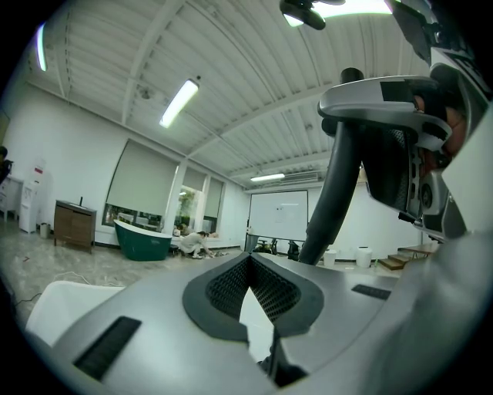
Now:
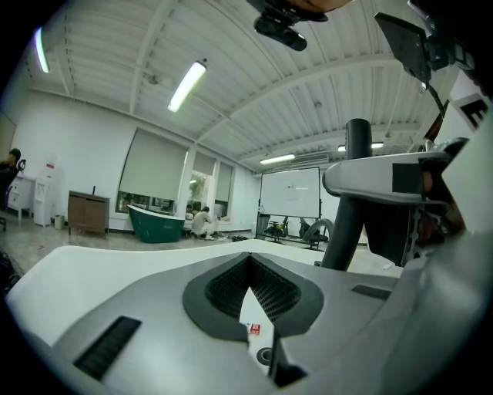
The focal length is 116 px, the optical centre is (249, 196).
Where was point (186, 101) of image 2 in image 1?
[179, 117]
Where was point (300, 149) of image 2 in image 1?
[290, 168]
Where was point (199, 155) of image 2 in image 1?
[189, 170]
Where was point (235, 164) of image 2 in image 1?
[225, 180]
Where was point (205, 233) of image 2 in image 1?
[192, 251]
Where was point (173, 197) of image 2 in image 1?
[161, 213]
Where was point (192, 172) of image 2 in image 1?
[181, 187]
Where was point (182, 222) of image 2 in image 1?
[170, 239]
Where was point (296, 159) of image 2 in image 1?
[286, 177]
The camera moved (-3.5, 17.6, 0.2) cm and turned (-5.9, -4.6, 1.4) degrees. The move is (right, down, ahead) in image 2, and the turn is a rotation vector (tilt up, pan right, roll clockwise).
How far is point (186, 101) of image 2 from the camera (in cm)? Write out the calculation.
In image 1: (179, 117)
Lens distortion: too large to triangulate
Depth ≈ 174.4 cm
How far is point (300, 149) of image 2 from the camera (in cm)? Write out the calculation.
In image 1: (290, 168)
Lens distortion: small
Corrected for the turn = (290, 168) rotated by (5.9, 4.6, -1.4) degrees = (301, 153)
Disparity in y = 153 - 149 = 4 px, too small to triangulate
Depth ≈ 315.0 cm
